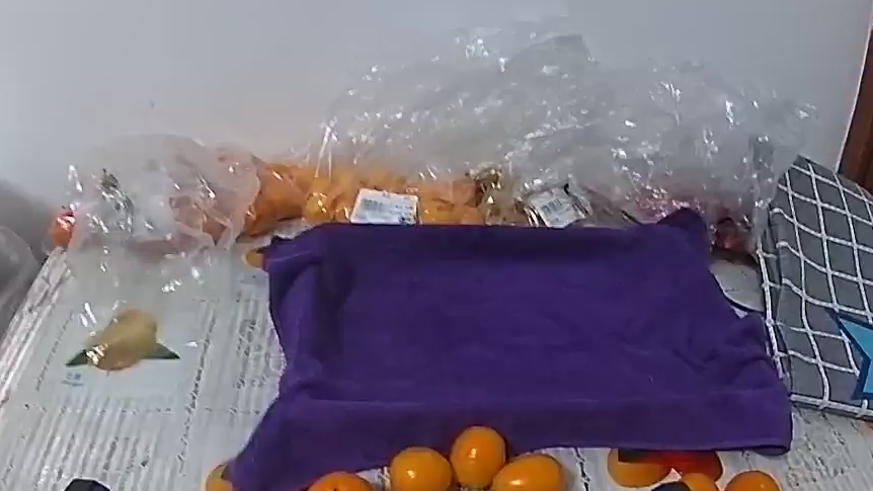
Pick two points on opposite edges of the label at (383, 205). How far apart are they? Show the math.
True span ≈ 5.9 cm
Edges: (353, 205), (417, 205)
Span in the image = 417 - 353 = 64 px
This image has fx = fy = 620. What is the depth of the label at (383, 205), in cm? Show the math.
Depth = focal length · true span / span in the image = 620 · 5.9 / 64 = 57.2 cm
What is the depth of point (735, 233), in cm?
53.3
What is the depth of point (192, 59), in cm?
58.0
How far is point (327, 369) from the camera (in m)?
0.395
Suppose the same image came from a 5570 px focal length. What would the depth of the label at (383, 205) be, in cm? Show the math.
Depth = focal length · true span / span in the image = 5570 · 5.9 / 64 = 513.5 cm
